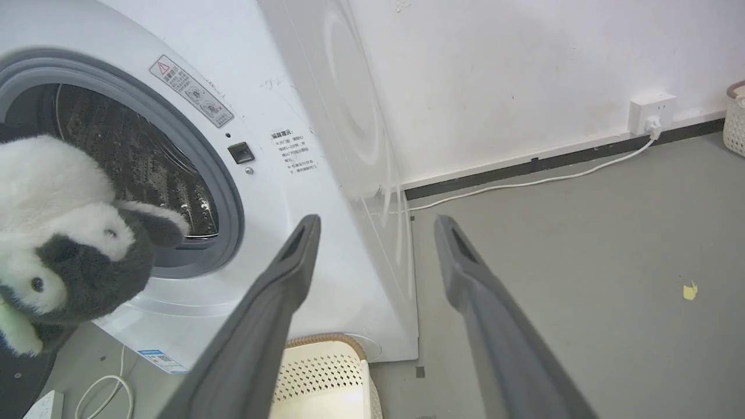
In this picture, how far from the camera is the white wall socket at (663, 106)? 69.6 centimetres.
